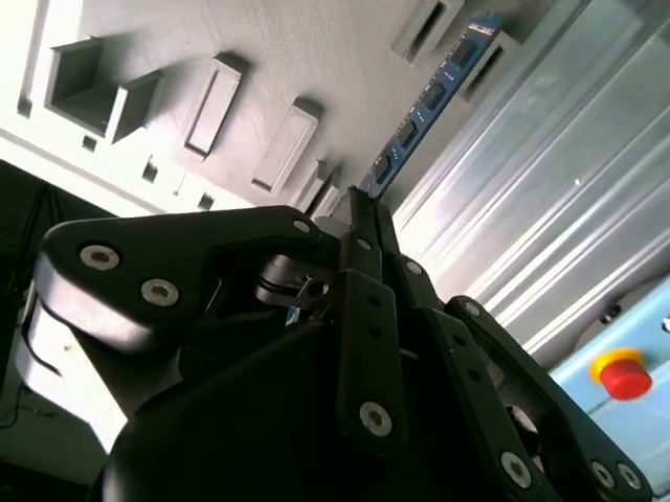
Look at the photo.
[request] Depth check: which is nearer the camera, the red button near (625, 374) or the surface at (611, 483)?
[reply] The surface at (611, 483)
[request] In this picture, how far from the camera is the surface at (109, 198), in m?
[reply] 0.277 m
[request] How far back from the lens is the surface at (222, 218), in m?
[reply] 0.102 m
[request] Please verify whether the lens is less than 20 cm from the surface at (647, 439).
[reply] No
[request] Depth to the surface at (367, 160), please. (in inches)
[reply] 9.9 in
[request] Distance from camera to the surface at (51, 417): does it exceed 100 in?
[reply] No
